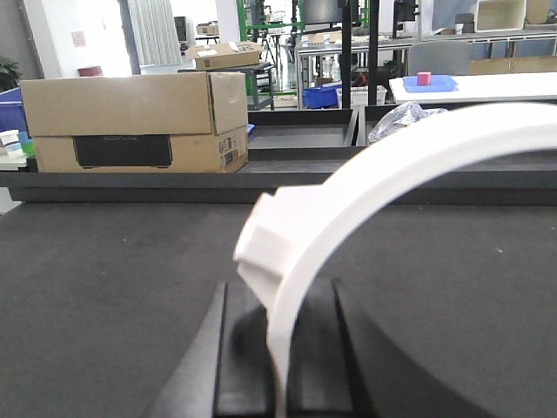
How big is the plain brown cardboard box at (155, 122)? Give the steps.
Physical size ~ 51.3 cm
Opposite edges: (28, 122), (246, 122)
Apparent size = 246 - 28 = 218 px
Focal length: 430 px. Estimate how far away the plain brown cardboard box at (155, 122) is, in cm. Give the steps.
Distance = focal length * physical size / apparent size = 430 * 51.3 / 218 = 101.2 cm
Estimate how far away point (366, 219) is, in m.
0.856
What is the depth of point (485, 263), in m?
0.694
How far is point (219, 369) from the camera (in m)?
0.079
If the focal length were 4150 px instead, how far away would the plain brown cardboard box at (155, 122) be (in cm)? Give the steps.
Distance = focal length * physical size / apparent size = 4150 * 51.3 / 218 = 976.6 cm
